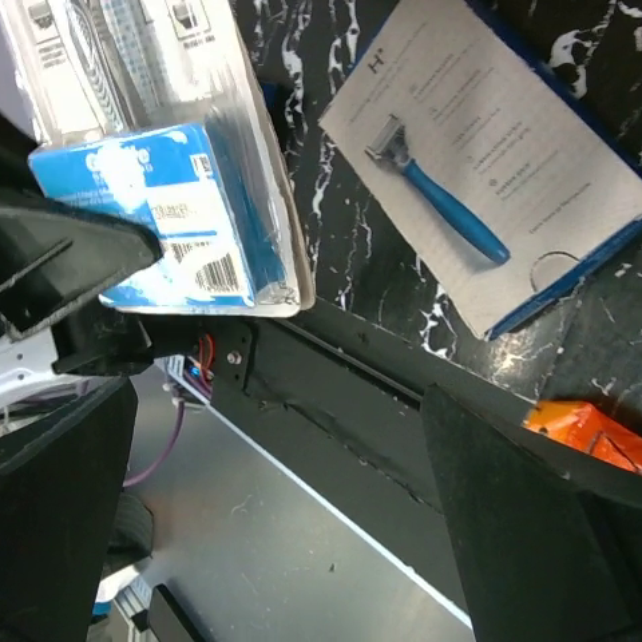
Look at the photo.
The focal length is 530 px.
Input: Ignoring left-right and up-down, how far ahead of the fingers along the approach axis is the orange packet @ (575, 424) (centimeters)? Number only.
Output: 5.9
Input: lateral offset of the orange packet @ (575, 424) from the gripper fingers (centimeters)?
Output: right by 16.3
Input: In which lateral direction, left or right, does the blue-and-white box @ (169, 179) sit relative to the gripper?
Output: left
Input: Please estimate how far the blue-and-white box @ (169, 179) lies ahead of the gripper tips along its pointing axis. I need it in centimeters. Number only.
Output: 7.0
